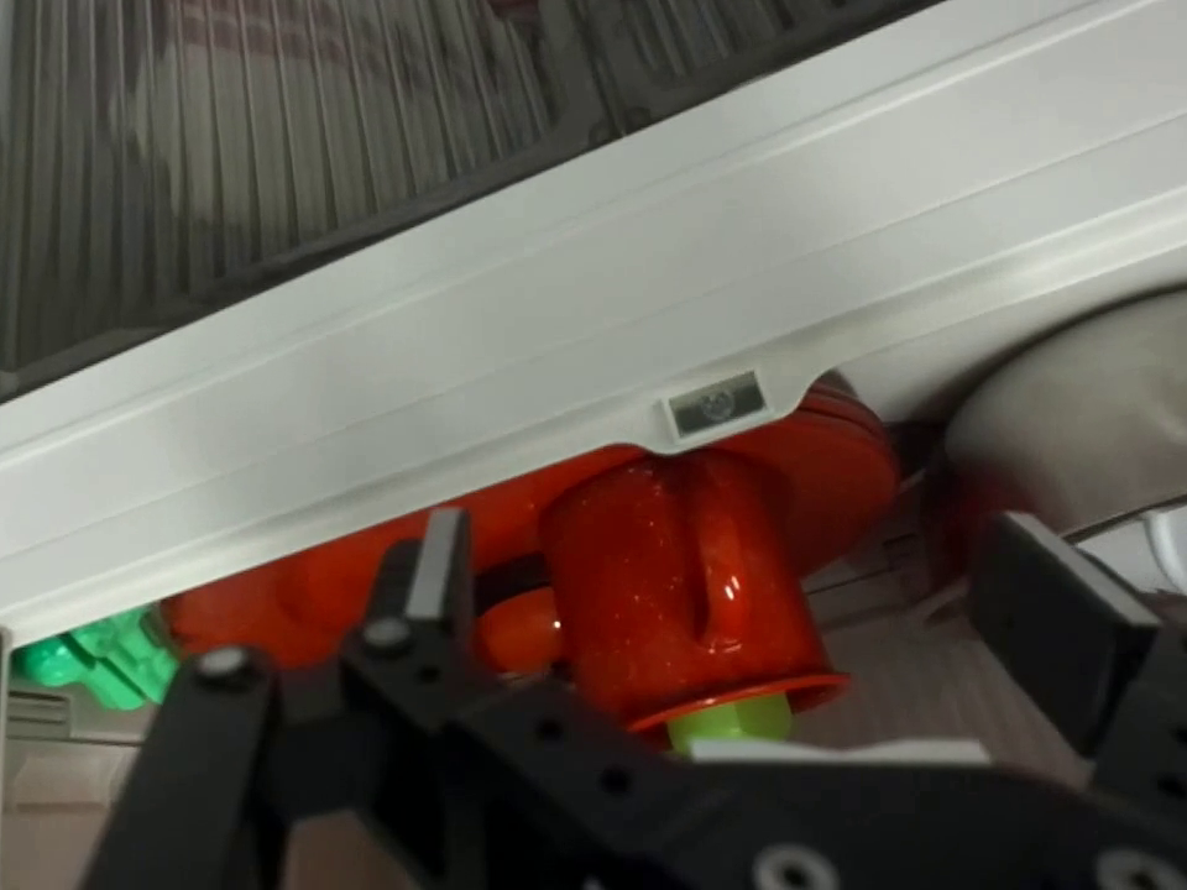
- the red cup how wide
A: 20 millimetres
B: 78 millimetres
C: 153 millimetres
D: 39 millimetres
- B: 78 millimetres
